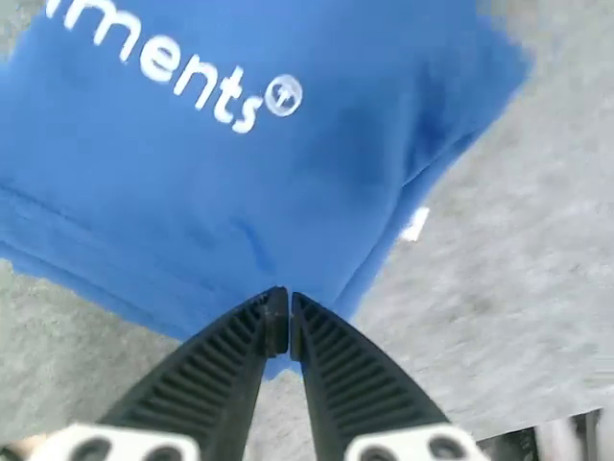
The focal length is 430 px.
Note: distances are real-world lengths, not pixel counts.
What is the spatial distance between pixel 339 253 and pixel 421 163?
0.189 feet

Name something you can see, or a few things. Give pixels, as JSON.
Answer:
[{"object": "blue shirt", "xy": [241, 163]}]

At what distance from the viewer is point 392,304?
261 mm

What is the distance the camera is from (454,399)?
28.5 centimetres

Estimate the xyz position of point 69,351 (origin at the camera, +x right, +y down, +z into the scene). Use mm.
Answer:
(-141, 69, 247)

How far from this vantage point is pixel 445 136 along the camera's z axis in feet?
0.667

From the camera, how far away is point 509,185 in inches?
9.77

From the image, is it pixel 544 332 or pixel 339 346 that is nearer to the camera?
pixel 339 346

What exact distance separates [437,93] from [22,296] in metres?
0.240

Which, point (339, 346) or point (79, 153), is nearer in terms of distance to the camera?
point (339, 346)

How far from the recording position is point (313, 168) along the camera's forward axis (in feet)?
0.643

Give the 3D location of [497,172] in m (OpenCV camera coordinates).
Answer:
(0.102, -0.033, 0.245)

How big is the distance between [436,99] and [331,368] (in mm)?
145

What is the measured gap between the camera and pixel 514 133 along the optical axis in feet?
0.789

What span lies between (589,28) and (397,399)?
0.783 feet

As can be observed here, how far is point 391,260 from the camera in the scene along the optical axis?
10.00 inches

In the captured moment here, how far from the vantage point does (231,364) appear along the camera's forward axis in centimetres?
9.8
